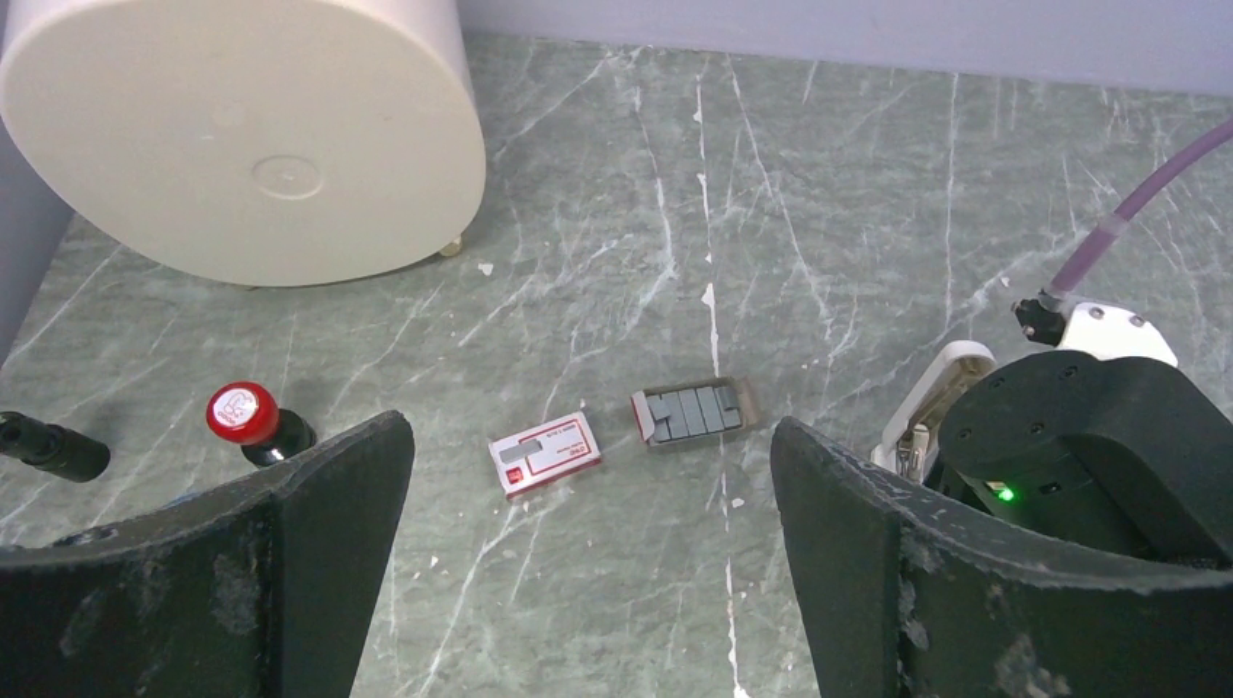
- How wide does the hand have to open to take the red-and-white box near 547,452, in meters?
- The real-world width of the red-and-white box near 547,452 is close to 0.035 meters.
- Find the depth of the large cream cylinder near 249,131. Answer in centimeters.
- In camera coordinates, the large cream cylinder near 249,131 has a depth of 32.3 centimeters.
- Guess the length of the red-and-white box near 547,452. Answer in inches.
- The actual length of the red-and-white box near 547,452 is close to 2.7 inches.
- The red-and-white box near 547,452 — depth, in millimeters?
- The red-and-white box near 547,452 lies at roughly 422 millimeters from the camera.
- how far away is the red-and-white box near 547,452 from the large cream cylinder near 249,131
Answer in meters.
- The 3D distance between the large cream cylinder near 249,131 and the red-and-white box near 547,452 comes to 0.253 meters.
